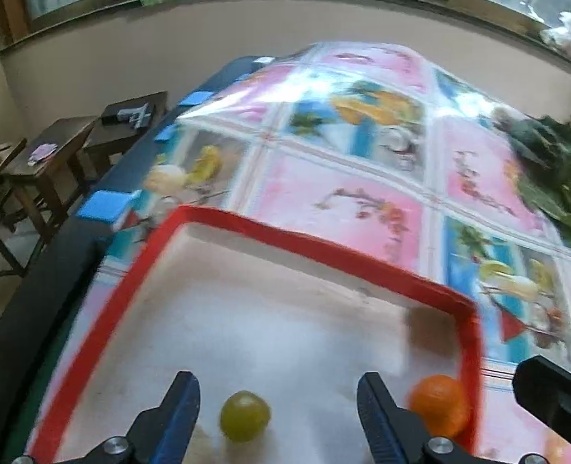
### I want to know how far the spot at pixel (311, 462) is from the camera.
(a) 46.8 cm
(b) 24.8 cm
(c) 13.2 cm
c

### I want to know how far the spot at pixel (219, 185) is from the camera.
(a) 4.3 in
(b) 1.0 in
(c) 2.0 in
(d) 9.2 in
d

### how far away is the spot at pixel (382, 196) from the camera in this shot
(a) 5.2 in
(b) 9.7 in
b

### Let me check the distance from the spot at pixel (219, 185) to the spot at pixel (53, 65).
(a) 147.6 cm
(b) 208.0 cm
a

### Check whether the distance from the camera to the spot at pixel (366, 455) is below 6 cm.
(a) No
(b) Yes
a

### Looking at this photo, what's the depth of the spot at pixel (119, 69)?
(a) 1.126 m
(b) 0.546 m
a

